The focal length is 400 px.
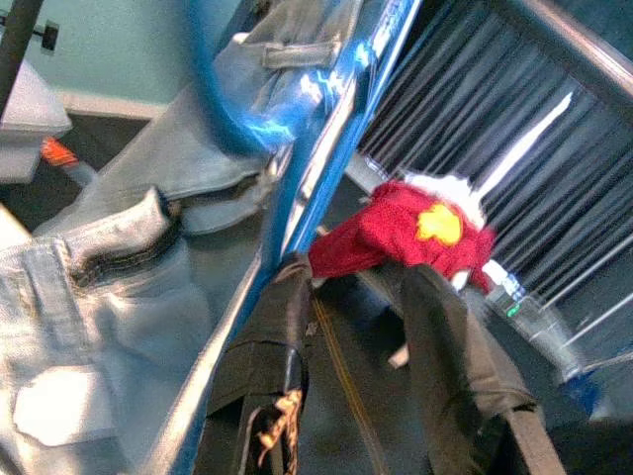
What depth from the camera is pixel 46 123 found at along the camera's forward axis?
896 millimetres

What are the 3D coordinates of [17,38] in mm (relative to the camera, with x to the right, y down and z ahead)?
(-280, -184, 377)

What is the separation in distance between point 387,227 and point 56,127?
36.91 inches

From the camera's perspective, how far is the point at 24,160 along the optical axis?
93.7 cm

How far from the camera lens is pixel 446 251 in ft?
4.413

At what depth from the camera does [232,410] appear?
0.063 m

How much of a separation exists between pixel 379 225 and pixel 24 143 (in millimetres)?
965

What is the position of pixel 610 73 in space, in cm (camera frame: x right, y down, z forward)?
(18.8, -10.2, 25.5)

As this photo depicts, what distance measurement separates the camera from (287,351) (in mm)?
70

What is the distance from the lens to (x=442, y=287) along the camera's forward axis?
88mm

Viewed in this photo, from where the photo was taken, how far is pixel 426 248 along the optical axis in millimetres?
1324

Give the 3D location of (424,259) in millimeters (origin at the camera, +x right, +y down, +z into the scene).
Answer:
(350, 83, 1293)

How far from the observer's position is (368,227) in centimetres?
127.9

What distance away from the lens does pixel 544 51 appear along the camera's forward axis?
0.837 ft
